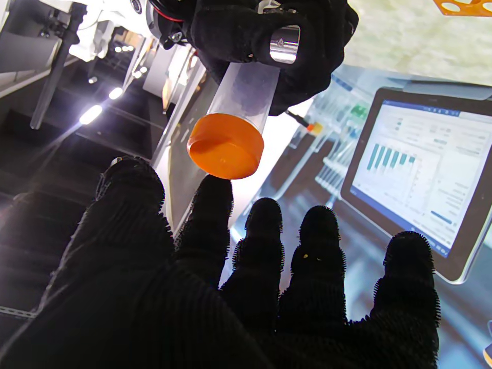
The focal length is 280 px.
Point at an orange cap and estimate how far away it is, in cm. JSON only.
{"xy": [224, 144], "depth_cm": 11.0}
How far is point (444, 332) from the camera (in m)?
0.52
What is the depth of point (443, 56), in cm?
49.1
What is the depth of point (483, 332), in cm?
47.5
